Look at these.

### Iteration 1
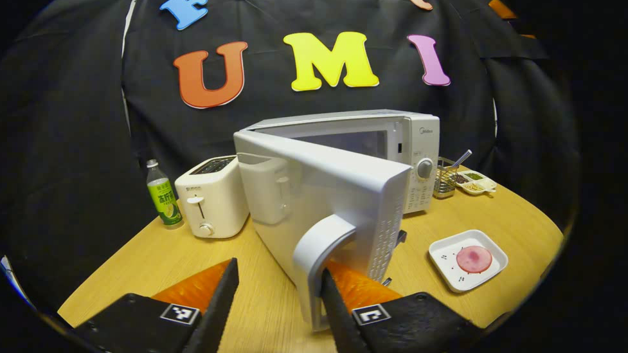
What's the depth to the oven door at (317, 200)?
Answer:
Approximately 15.6 cm
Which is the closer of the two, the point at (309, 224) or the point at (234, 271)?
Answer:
The point at (234, 271)

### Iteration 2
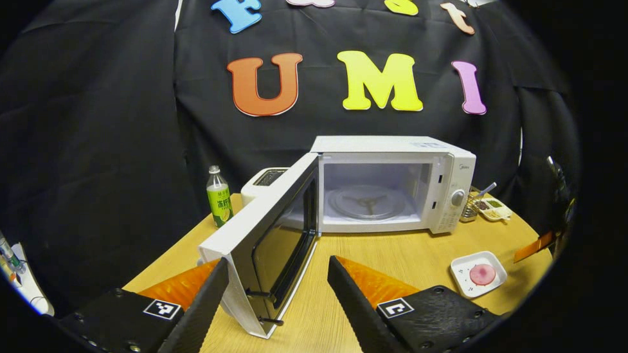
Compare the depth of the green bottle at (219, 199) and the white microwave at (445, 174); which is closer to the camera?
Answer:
The white microwave
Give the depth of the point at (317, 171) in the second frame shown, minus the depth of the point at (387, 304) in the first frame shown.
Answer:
35.6 cm

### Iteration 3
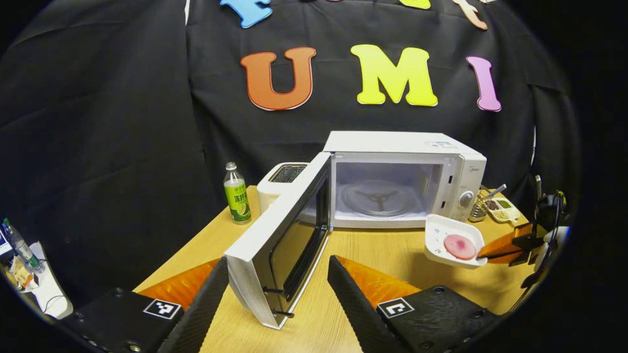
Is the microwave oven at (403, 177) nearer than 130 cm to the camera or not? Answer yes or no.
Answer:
Yes

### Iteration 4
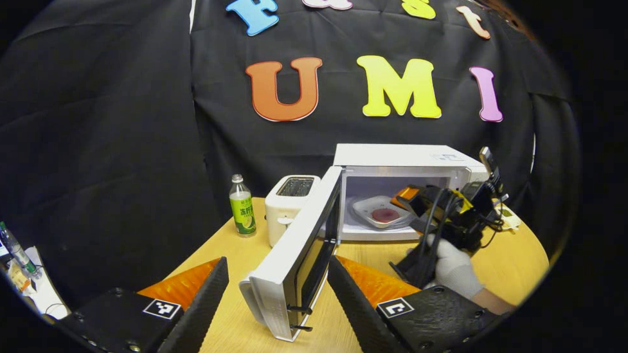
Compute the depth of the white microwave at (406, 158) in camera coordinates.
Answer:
Approximately 47.3 cm
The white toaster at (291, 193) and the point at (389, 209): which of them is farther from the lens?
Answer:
The point at (389, 209)
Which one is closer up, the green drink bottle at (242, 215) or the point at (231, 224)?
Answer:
The green drink bottle at (242, 215)
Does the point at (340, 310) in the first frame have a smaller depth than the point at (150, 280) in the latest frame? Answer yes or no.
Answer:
Yes
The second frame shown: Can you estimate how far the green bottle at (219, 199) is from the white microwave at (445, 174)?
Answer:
Approximately 56.1 cm
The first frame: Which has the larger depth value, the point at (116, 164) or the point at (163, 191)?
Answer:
The point at (116, 164)
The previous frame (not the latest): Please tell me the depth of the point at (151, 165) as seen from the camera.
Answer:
Approximately 60.6 cm
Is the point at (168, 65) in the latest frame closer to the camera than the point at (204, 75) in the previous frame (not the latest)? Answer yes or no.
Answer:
Yes
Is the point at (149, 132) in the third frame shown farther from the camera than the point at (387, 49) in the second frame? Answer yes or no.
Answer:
No
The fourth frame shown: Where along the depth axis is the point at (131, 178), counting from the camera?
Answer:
Approximately 51.8 cm
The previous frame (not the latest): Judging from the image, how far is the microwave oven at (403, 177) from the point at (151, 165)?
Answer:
Approximately 92.3 cm
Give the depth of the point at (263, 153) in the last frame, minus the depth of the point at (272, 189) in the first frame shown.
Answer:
56.5 cm
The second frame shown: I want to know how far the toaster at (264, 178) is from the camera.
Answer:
Approximately 51.9 cm
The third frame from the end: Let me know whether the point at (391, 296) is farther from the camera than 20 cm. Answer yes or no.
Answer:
No
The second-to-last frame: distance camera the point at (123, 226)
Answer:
Approximately 51.6 cm
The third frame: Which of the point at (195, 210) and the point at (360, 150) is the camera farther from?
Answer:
The point at (195, 210)
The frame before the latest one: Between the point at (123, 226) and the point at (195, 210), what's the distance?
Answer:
Approximately 35.8 cm
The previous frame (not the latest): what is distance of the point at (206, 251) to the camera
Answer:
Approximately 43.9 cm
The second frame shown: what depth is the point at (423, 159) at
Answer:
Approximately 41.6 cm
